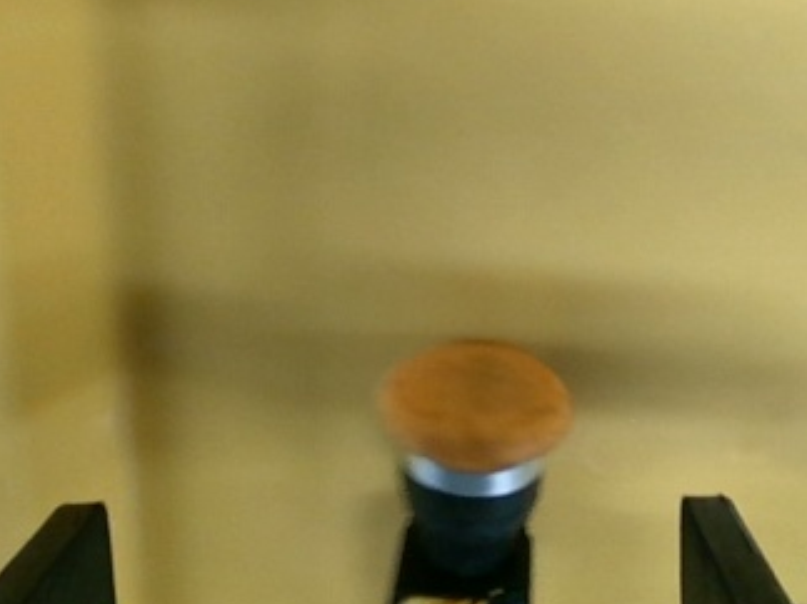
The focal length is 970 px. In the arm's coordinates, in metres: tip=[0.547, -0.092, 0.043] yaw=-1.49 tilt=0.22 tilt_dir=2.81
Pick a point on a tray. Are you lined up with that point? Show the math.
Tray: pixel (658, 136)
Going straight down, the gripper lands at: (416, 424)
Offset right in the picture ≈ 0.046 m
Offset up in the picture ≈ 0.053 m
Picture right, in the arm's axes = (cos(yaw), sin(yaw)) = (cos(-1.49), sin(-1.49)) = (0.081, -0.997)
Picture up, in the arm's axes = (-sin(yaw), cos(yaw)) = (0.997, 0.081)
Move = offset right * picture right + offset up * picture up = 0.046 * (0.081, -0.997) + 0.053 * (0.997, 0.081) = (0.057, -0.042) m
New position = tip + move = (0.547, -0.092) + (0.057, -0.042) = (0.604, -0.134) m
Length of the move = sqrt(0.057^2 + (-0.042)^2) = 0.071 m
Lined up (within 0.02 m)? 0.071 >= 0.02, so no
